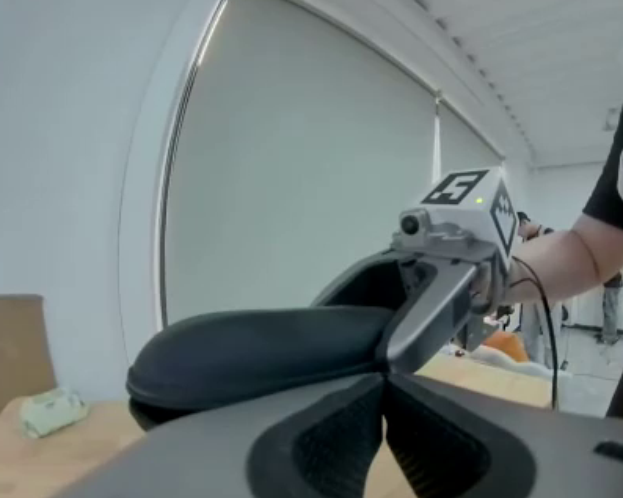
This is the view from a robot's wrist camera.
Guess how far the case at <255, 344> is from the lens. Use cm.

8.1 cm

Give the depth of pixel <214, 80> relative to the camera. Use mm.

885 mm

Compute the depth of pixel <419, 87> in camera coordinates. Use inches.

58.3 in

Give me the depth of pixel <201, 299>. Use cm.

90.6 cm

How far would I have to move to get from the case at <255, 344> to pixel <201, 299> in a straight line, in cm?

93.1 cm

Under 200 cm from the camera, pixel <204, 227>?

yes

